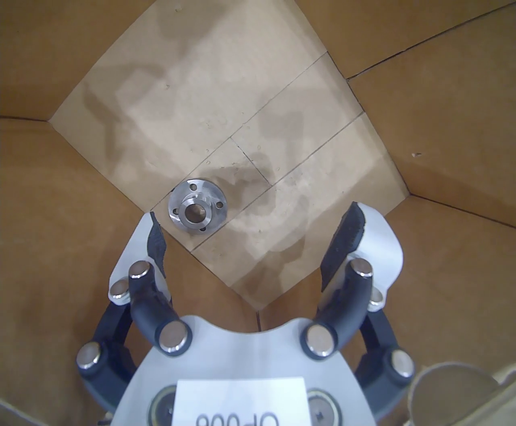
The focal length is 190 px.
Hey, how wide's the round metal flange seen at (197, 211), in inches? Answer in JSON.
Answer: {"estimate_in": 2.2}
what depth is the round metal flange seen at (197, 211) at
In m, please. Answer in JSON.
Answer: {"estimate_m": 0.191}
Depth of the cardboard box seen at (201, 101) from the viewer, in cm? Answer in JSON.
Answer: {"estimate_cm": 16.2}
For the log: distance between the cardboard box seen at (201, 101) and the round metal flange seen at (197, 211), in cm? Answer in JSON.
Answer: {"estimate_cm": 10.0}
